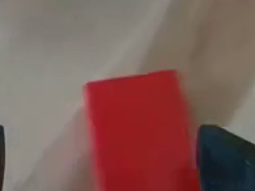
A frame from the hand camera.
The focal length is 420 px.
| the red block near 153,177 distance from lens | 0.123 m |
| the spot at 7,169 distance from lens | 0.140 m |
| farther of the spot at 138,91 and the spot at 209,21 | the spot at 209,21 |
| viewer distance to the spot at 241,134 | 0.148 m |
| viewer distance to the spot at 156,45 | 0.164 m |
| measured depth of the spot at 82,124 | 0.148 m |
